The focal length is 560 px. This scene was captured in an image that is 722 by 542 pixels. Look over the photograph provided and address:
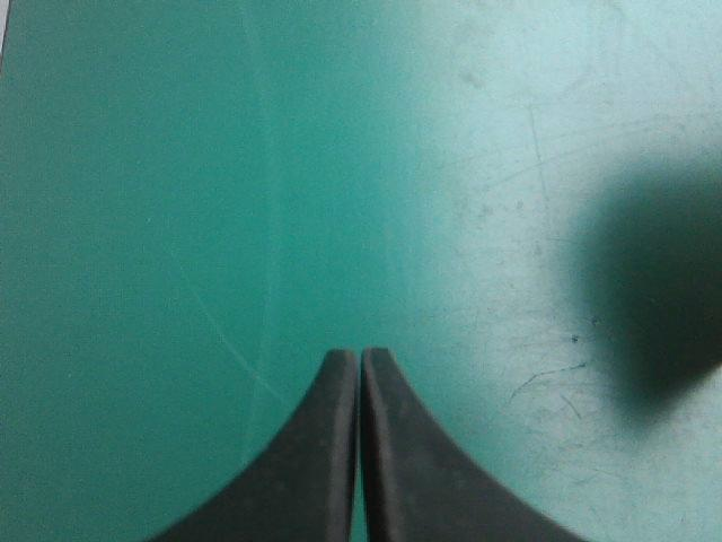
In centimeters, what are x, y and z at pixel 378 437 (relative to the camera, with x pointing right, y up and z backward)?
(0.3, -2.9, -8.3)

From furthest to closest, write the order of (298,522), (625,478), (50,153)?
(50,153)
(625,478)
(298,522)

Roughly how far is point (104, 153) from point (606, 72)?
0.303 meters

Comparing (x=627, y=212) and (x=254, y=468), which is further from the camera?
(x=627, y=212)

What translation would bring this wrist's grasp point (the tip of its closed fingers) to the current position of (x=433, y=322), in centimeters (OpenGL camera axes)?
(3.9, -1.0, -17.5)

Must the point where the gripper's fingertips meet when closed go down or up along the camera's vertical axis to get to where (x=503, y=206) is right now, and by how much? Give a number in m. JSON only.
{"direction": "up", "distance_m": 0.052}

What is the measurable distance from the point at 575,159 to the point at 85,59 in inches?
12.50

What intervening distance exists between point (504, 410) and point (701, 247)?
0.127 m

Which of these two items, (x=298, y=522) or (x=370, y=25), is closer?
(x=298, y=522)

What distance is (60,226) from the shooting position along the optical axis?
0.349 m

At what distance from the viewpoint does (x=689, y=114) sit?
0.977 ft

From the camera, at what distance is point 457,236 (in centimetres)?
30.4

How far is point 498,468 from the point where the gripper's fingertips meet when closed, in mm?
185

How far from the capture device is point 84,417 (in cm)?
31.8

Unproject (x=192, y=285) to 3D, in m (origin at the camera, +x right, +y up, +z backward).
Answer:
(-0.095, -0.024, -0.324)

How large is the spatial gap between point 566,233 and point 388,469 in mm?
247

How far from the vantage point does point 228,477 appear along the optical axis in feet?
0.969

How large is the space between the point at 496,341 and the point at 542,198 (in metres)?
0.081

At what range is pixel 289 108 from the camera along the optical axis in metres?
0.341

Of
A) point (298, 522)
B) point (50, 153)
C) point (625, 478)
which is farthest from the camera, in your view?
point (50, 153)

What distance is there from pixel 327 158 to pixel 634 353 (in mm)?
193

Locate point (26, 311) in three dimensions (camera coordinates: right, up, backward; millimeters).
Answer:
(-198, -41, -339)

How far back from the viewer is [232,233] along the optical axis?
328 millimetres

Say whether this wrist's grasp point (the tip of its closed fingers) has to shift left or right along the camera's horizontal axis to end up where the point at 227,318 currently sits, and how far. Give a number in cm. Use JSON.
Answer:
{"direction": "left", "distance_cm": 7.5}

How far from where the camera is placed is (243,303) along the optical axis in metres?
0.316

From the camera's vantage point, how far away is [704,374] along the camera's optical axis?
0.878 ft

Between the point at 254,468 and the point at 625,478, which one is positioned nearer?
the point at 254,468
